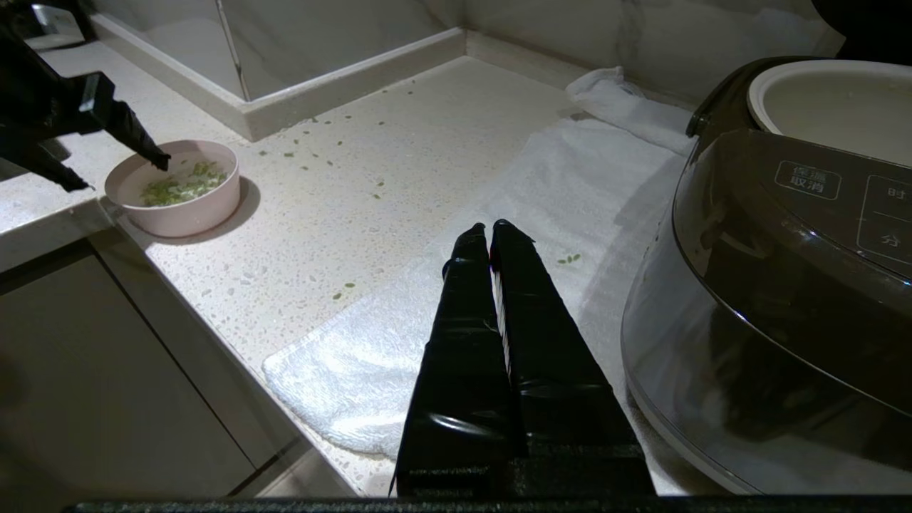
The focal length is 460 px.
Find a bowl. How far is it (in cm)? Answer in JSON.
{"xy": [179, 219], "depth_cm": 43.3}
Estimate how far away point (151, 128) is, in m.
0.60
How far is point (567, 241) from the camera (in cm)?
45.5
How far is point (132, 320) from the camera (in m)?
0.61
